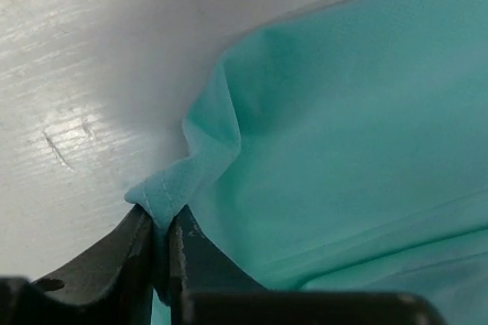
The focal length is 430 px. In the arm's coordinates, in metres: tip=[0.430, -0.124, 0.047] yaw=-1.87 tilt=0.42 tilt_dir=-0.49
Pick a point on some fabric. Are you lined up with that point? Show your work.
Fabric: pixel (360, 136)
Spot straight below the gripper: (161, 159)
Gap right in the image: about 0.082 m
Gap up in the image: about 0.011 m
Image right, in the arm's axes = (cos(yaw), sin(yaw)) = (cos(-1.87), sin(-1.87)) = (-0.295, -0.956)
Image up, in the arm's axes = (-sin(yaw), cos(yaw)) = (0.956, -0.295)
Move = gap right * image right + gap up * image up = 0.082 * (-0.295, -0.956) + 0.011 * (0.956, -0.295) = (-0.014, -0.082) m
Target = tip + move = (0.430, -0.124) + (-0.014, -0.082) = (0.416, -0.206) m
Distance to move = sqrt((-0.014)^2 + (-0.082)^2) = 0.083 m
Lined up (within 0.02 m)? 0.083 >= 0.02, so no
